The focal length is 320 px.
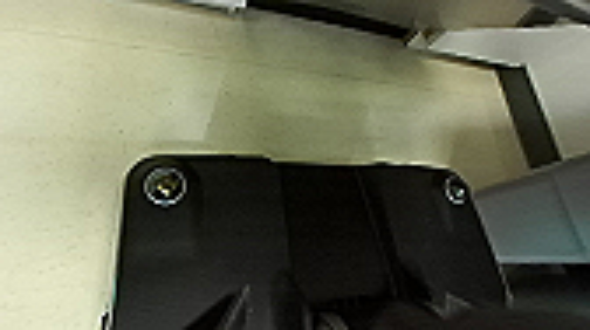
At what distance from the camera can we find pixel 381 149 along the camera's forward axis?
1010mm

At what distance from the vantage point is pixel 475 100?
1277mm

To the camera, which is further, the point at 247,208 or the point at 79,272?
the point at 79,272

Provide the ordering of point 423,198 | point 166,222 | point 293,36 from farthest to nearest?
point 293,36 > point 423,198 > point 166,222

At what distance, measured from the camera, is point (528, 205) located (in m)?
0.766

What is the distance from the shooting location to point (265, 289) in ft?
1.476

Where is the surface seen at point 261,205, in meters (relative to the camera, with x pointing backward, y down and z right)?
(-0.501, 0.064, -0.052)

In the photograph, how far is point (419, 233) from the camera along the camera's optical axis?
1.907 feet

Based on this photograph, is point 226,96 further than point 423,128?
No

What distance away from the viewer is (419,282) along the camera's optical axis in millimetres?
538

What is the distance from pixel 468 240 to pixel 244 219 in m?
0.442

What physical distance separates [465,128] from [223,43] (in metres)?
0.918

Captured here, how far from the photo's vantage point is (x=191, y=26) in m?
0.901

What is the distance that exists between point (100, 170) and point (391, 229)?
618 mm

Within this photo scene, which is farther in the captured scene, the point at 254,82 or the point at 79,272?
the point at 254,82

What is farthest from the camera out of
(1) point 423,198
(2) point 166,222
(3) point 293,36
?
(3) point 293,36

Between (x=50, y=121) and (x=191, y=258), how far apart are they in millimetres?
517

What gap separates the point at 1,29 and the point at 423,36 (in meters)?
1.227

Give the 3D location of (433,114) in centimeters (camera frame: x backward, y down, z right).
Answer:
(-115.9, -18.6, 50.6)

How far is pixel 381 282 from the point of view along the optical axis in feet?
1.755

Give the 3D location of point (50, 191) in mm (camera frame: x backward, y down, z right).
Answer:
(-651, 54, -499)

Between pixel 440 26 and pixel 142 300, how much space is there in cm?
116.2

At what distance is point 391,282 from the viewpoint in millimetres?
539
